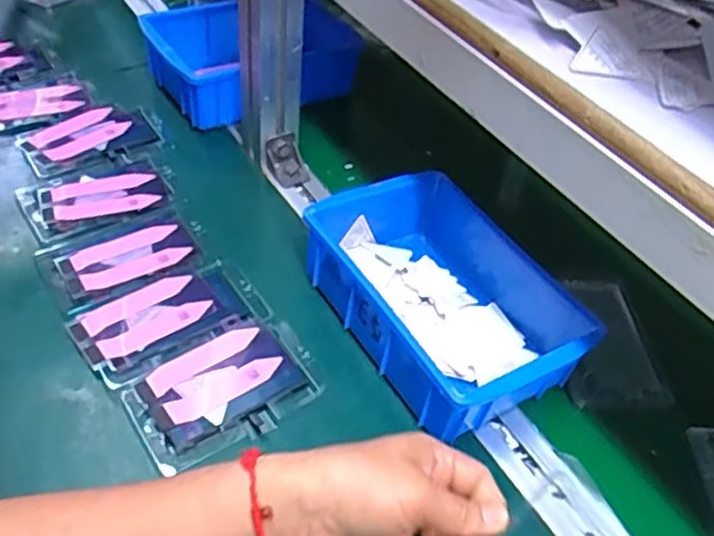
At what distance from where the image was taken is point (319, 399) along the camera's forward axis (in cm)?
47.7

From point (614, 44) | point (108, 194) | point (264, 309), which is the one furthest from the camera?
point (108, 194)

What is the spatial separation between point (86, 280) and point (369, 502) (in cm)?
29.9

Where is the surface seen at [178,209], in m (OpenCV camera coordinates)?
(-0.153, -0.050, 0.595)

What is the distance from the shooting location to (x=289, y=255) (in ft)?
1.942

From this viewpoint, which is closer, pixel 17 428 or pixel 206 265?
pixel 17 428

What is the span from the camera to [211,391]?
1.544 ft

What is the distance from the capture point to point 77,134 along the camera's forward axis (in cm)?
64.8

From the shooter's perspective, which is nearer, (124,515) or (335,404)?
(124,515)

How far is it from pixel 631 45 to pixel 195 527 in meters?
0.347

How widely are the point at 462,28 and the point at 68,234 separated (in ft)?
1.143

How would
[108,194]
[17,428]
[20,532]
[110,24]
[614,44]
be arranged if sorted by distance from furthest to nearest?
[110,24], [108,194], [17,428], [614,44], [20,532]

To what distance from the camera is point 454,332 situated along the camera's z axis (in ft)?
1.705

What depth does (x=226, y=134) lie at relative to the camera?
0.689 metres

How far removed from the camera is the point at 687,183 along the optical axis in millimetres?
323

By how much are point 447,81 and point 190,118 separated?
0.326m

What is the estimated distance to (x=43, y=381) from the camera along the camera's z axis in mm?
474

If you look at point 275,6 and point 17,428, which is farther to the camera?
point 275,6

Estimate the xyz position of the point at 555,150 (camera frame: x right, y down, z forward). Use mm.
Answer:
(111, -65, 387)

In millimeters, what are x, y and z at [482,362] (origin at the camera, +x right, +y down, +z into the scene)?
(90, 68, 500)

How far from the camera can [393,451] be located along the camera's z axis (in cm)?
36.5

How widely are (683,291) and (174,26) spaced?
0.572 meters

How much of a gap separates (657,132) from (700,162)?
26mm
